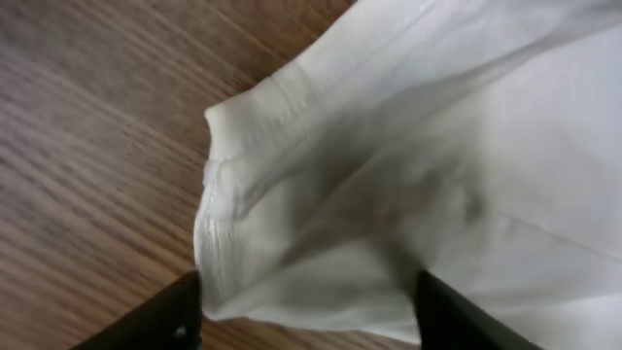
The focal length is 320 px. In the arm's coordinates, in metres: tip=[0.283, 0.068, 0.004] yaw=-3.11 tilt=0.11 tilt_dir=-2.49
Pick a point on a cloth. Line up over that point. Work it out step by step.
Cloth: pixel (418, 154)
Where the gripper would land: (306, 267)
Offset right in the image ≈ 0.034 m
Offset up in the image ≈ 0.038 m
Image right, in the arm's axes = (cos(yaw), sin(yaw)) = (cos(-3.11), sin(-3.11)) = (-1.000, -0.032)
Image up, in the arm's axes = (-sin(yaw), cos(yaw)) = (0.032, -1.000)
Move = offset right · image right + offset up · image up = 0.034 · (-1.000, -0.032) + 0.038 · (0.032, -1.000) = (-0.033, -0.039) m
New position = tip + move = (0.283, 0.068) + (-0.033, -0.039) = (0.250, 0.029) m
Distance to move = √((-0.033)² + (-0.039)²) = 0.051 m
Lined up before the move (within 0.02 m)? 0.051 ≥ 0.02, so no
